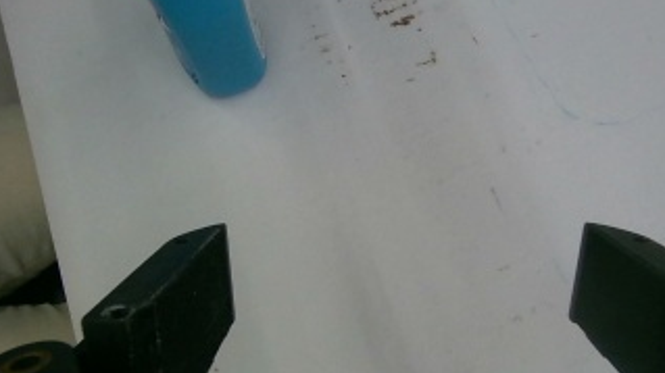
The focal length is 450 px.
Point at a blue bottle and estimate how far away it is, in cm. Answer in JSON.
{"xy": [199, 1], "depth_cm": 19.1}
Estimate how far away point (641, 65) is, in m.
0.28
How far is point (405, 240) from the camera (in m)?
0.25
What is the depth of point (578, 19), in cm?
29.2
